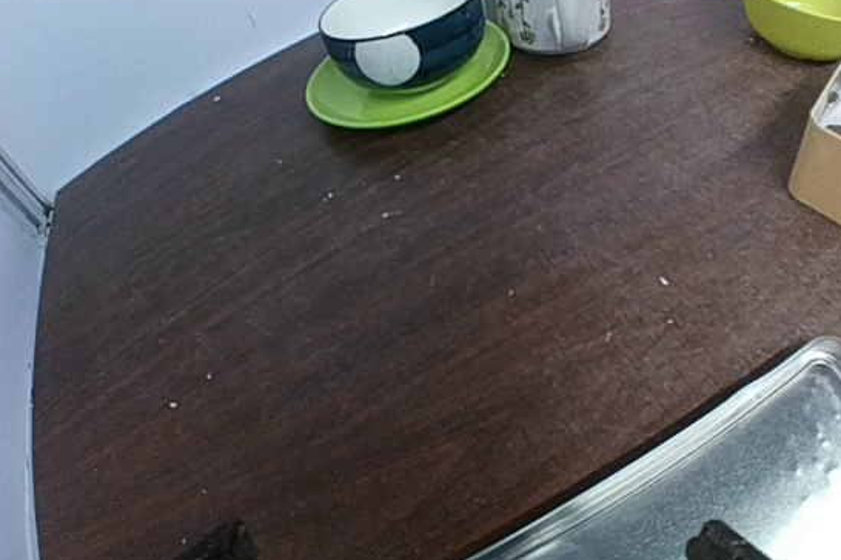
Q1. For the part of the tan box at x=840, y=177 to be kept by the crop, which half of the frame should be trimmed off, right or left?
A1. Left.

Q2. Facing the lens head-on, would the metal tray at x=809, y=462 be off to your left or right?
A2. Left.

